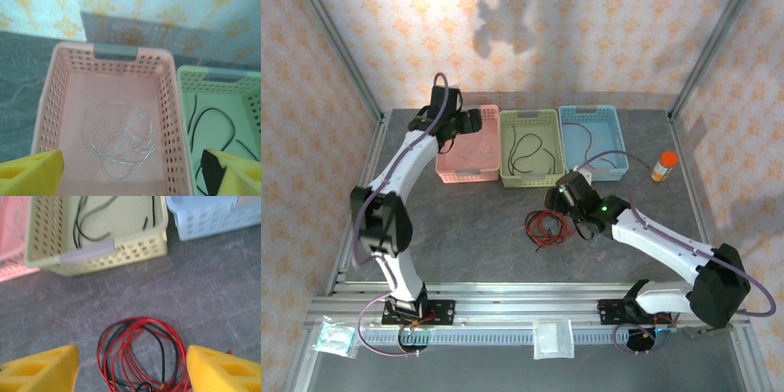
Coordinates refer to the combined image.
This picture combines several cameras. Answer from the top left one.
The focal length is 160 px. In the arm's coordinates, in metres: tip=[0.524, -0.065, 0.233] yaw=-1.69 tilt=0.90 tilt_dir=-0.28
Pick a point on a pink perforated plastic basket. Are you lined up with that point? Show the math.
Pink perforated plastic basket: at (48, 114)
Spot straight below the gripper: (109, 167)
Gap right in the picture ≈ -0.098 m
Gap up in the picture ≈ 0.071 m
Picture right, in the arm's axes = (cos(yaw), sin(yaw)) = (cos(-1.69), sin(-1.69)) = (-0.119, -0.993)
Picture up, in the arm's axes = (-sin(yaw), cos(yaw)) = (0.993, -0.119)
Move = gap right · picture right + gap up · picture up = -0.098 · (-0.119, -0.993) + 0.071 · (0.993, -0.119) = (0.082, 0.089) m
Target = tip + move = (0.524, -0.065) + (0.082, 0.089) = (0.606, 0.024) m
Distance to move = √(0.082² + 0.089²) = 0.121 m
Lined up (within 0.02 m)? 0.121 ≥ 0.02, so no
